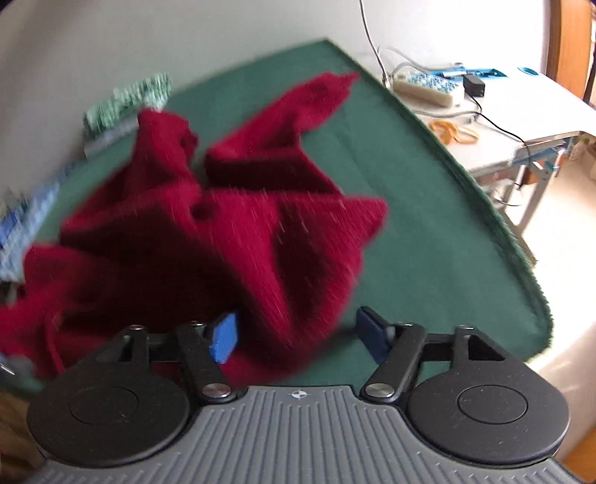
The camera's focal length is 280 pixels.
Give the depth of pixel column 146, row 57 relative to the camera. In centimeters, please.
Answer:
48.3
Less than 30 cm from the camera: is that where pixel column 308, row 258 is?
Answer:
yes
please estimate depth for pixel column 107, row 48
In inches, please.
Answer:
17.2
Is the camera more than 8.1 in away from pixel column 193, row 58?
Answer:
yes
